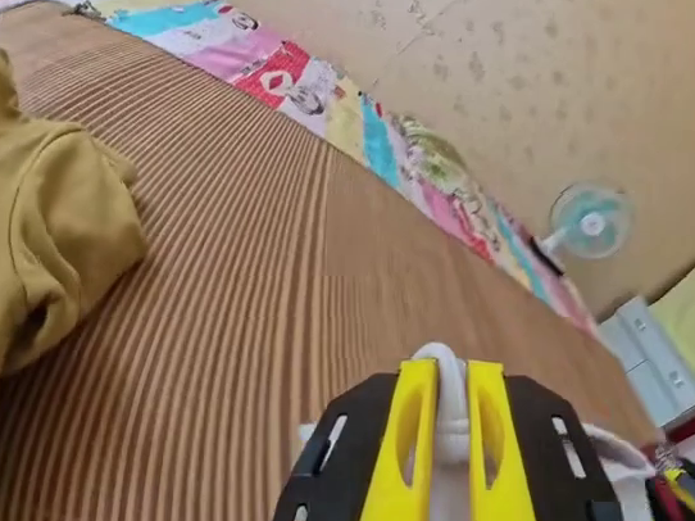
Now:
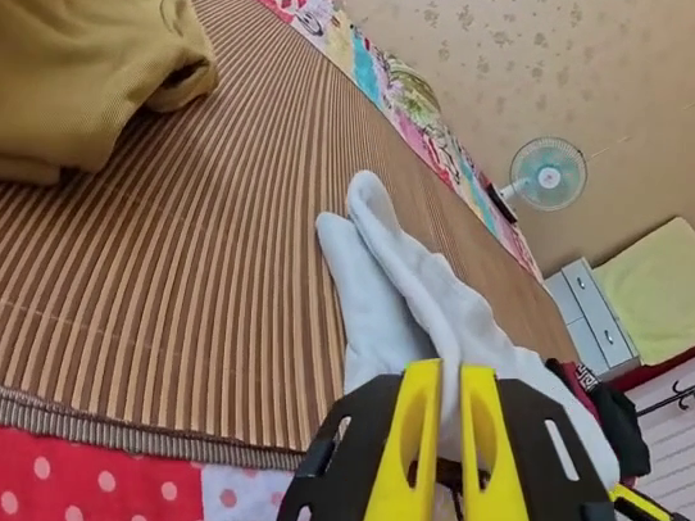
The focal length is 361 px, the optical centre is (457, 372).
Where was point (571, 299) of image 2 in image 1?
[630, 344]
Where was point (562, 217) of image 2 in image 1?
[612, 263]
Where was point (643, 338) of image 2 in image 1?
out of view
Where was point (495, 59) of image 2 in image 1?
[516, 106]
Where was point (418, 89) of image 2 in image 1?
[440, 151]
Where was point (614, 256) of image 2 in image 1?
[670, 289]
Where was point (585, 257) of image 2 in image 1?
[640, 295]
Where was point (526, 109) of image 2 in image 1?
[557, 153]
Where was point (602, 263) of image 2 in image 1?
[658, 299]
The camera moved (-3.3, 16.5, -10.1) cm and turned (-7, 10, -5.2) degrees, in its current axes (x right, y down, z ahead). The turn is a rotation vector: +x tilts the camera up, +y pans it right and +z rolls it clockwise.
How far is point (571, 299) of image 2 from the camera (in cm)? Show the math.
In image 1: (630, 344)
Lens distortion: too large to triangulate
Estimated depth ≈ 317.5 cm
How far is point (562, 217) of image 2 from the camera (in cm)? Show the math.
In image 1: (612, 263)
Lens distortion: too large to triangulate
Estimated depth ≈ 275.6 cm
